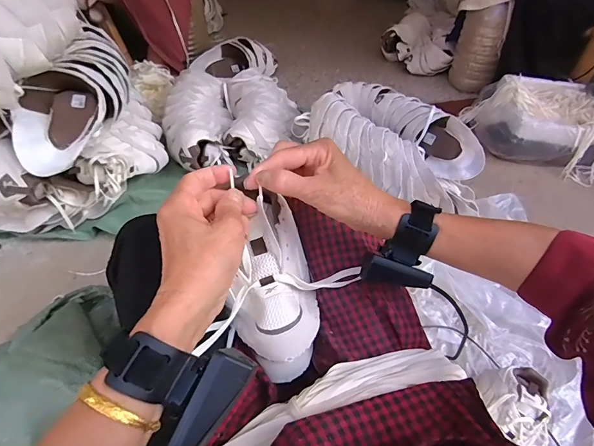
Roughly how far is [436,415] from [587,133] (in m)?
1.206

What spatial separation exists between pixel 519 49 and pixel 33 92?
1.500 metres

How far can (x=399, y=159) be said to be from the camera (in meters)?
0.802

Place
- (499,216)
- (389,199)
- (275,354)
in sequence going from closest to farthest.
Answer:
(389,199) → (275,354) → (499,216)

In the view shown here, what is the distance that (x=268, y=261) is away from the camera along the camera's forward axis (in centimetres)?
39.9

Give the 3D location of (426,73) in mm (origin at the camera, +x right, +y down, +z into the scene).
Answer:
(552, -634, 1461)

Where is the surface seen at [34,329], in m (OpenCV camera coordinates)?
(-0.408, 0.166, 0.611)

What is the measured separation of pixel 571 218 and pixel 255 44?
1315 millimetres

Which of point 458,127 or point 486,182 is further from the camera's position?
point 486,182

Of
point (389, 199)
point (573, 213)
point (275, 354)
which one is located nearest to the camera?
point (389, 199)

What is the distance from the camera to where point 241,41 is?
1363 mm

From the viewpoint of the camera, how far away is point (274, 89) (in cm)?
115.7

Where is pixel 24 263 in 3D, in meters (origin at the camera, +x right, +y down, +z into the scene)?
(-0.627, 0.095, 0.908)

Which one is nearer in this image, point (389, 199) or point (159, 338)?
point (159, 338)

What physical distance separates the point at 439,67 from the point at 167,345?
155.4 centimetres

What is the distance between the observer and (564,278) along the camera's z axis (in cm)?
27.6

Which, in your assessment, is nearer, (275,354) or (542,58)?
(275,354)

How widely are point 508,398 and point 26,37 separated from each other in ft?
3.497

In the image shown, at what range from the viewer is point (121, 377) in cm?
23.7

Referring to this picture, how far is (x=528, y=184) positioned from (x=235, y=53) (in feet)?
3.765

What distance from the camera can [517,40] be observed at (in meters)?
1.247

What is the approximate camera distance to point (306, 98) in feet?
4.373

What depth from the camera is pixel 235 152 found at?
3.368 feet
